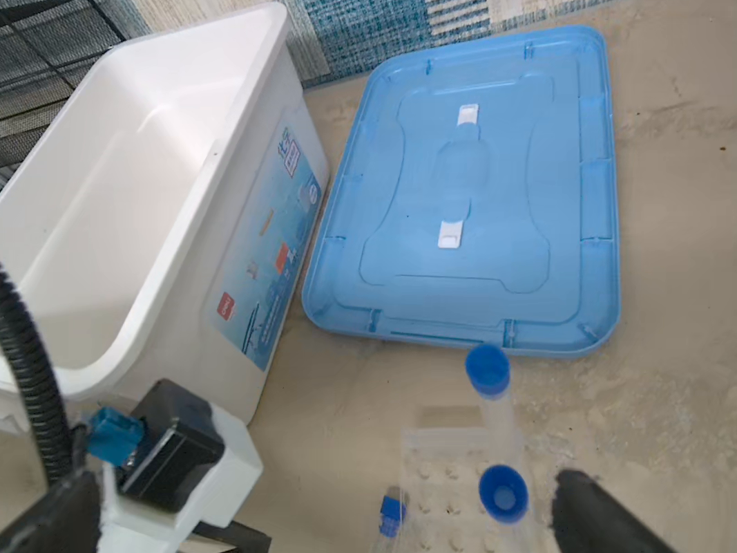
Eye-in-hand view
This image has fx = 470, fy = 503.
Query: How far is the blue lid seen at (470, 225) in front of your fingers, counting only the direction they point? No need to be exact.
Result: 12 inches
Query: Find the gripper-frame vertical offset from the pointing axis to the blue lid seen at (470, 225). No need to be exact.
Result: 3 inches down
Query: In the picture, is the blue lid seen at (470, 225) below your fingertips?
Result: No
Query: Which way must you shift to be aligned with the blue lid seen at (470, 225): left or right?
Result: Right
